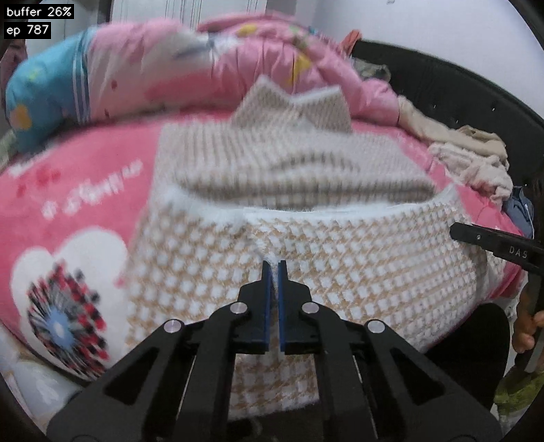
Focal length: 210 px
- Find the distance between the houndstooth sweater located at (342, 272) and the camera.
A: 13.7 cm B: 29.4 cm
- A
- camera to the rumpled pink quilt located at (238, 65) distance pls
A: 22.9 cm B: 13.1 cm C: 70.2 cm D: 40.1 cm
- D
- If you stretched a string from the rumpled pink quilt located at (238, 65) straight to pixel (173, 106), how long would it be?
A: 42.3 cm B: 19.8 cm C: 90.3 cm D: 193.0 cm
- B
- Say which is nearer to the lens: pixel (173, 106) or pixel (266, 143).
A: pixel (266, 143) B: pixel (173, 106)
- A
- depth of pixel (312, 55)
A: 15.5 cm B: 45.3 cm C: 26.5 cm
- B
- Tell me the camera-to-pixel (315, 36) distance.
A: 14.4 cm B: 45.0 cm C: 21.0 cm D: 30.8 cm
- B
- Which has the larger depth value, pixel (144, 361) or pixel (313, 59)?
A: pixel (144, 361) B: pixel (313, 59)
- B
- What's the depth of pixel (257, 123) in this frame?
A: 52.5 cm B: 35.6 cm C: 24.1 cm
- B
